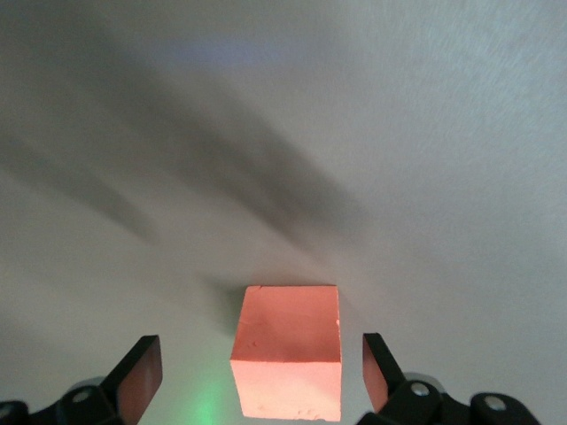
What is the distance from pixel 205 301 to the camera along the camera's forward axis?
0.24 meters

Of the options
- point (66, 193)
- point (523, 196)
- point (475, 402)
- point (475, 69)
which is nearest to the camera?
point (475, 402)

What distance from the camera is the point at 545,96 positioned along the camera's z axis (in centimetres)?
15.3

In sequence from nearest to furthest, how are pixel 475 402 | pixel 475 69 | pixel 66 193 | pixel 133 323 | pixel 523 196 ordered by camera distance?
1. pixel 475 402
2. pixel 475 69
3. pixel 523 196
4. pixel 66 193
5. pixel 133 323

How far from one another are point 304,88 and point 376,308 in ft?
0.50

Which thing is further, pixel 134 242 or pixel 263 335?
pixel 134 242

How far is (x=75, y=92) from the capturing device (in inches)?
6.76

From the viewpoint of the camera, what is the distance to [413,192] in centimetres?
18.4

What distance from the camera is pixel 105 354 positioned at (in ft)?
0.94

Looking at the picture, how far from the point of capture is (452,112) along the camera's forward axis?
0.527 feet

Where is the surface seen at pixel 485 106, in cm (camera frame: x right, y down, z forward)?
(9.2, -5.0, 15.8)

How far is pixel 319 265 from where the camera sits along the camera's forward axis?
0.22 metres

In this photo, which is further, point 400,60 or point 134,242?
point 134,242

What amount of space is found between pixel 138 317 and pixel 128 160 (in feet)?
0.43

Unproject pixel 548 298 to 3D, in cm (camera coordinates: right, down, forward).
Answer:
(16.5, 5.3, 21.3)

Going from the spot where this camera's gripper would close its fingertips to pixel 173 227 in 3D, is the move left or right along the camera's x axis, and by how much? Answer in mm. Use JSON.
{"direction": "left", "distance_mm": 58}

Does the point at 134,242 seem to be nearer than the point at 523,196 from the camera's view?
No

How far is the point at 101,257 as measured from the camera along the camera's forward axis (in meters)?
0.23

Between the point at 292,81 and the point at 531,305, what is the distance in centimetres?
20.3

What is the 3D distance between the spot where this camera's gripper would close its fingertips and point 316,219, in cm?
7.2

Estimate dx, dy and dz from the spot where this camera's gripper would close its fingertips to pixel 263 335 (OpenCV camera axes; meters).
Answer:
(-0.002, 0.010, 0.032)

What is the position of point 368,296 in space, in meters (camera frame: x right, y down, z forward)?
(0.054, 0.054, 0.226)

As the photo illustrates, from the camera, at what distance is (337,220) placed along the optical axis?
197mm

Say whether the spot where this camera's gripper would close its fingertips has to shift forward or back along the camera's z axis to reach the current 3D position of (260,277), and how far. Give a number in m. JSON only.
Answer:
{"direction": "forward", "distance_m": 0.062}

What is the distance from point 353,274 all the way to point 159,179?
0.429 feet

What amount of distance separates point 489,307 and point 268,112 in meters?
0.19

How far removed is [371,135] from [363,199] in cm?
3.7
